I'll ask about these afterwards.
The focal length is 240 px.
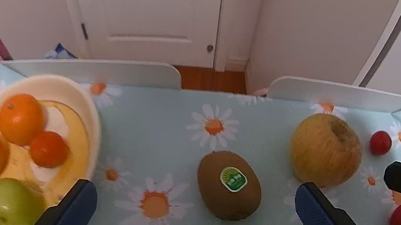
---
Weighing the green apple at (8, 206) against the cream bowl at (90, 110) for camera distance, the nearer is the green apple.
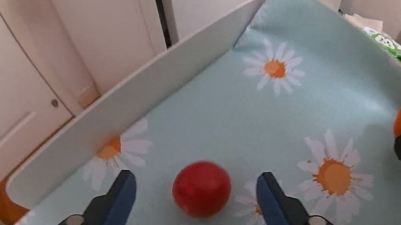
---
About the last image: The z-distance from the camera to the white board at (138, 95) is 15.7 cm.
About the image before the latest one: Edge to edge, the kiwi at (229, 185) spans 4.7 cm.
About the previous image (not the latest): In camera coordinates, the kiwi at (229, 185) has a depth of 17.4 cm.
